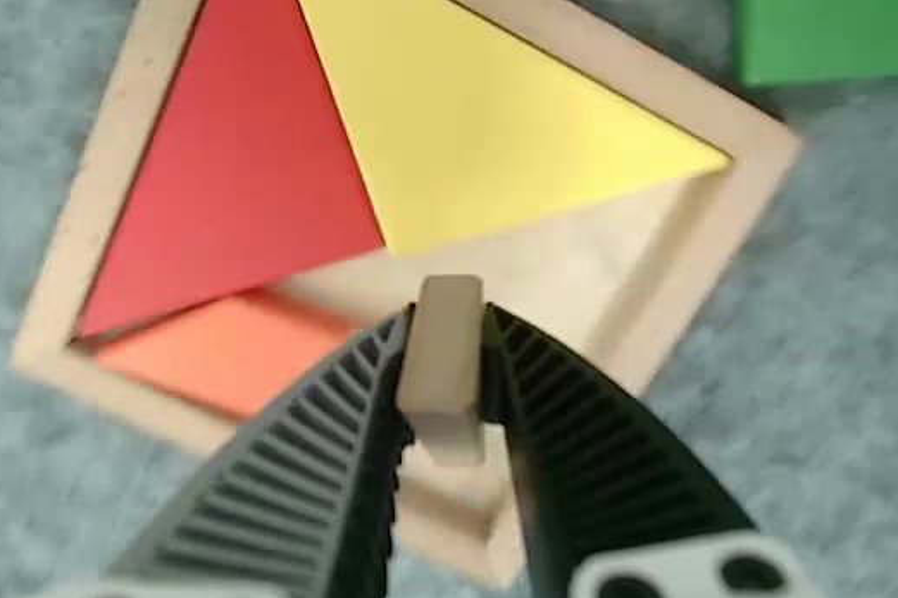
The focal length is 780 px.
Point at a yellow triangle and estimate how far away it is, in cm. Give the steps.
Position in the image: (462, 111)
Opposite edges: (384, 237), (500, 29)
Span in the image = √((500 - 384)² + (237 - 29)²) = 238 px
Physical span ≈ 4.6 cm
Distance from the camera = focal length · physical span / span in the image = 780 · 4.6 / 238 = 15.1 cm
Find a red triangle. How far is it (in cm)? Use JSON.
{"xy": [238, 190], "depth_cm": 15.3}
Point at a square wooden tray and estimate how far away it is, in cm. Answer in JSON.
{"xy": [530, 21], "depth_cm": 14.3}
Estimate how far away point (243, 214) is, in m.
0.15
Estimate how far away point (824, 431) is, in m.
0.18
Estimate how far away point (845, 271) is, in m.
0.17
